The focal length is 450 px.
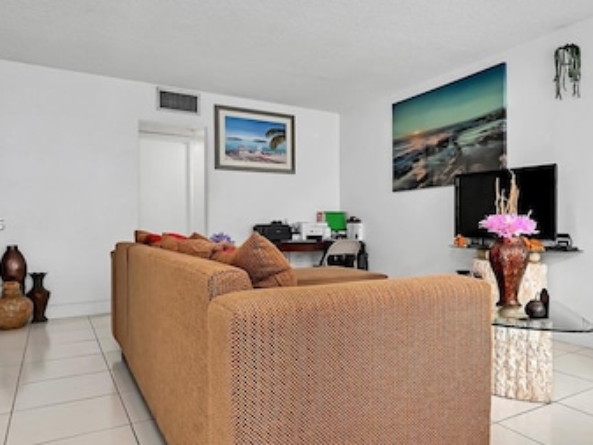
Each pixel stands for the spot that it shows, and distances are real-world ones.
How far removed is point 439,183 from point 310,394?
3721 millimetres

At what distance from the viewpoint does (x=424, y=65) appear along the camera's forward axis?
418cm

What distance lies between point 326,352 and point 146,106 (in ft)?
14.4

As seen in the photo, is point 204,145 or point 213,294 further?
point 204,145

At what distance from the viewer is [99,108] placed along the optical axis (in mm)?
4679

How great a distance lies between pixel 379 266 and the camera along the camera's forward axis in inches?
211

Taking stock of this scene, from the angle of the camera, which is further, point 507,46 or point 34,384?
point 507,46

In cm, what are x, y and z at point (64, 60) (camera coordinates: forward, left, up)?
(428, 205, 145)

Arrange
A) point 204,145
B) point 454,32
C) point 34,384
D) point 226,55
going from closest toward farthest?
point 34,384 → point 454,32 → point 226,55 → point 204,145

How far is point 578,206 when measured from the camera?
3132 millimetres

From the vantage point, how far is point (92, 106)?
465cm

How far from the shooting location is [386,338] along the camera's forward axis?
1.17 m

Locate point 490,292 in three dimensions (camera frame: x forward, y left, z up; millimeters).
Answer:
(1363, -620, -223)

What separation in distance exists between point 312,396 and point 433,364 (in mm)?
401

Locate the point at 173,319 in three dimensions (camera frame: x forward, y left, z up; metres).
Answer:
(1.55, 0.40, -0.32)

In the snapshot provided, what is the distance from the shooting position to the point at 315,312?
1067 millimetres

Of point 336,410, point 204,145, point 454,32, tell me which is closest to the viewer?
point 336,410

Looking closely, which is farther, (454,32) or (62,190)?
(62,190)

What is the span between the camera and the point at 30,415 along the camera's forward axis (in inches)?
88.0

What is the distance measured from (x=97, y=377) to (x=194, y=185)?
9.43ft

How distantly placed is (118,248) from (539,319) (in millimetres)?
2509

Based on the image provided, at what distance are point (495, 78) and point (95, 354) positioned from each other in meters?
3.84

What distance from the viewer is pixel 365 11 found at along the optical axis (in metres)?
3.13
